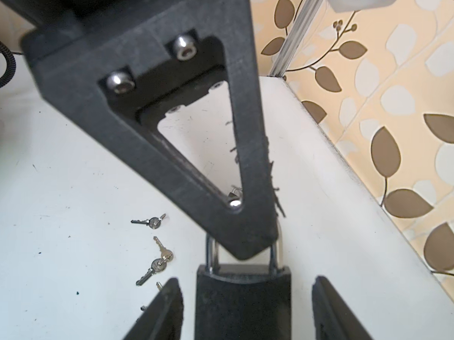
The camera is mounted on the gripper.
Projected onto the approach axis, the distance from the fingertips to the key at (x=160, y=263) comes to 0.175 m.
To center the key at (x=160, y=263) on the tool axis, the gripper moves 0.114 m to the left and 0.194 m down.
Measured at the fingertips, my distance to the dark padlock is 0.016 m.
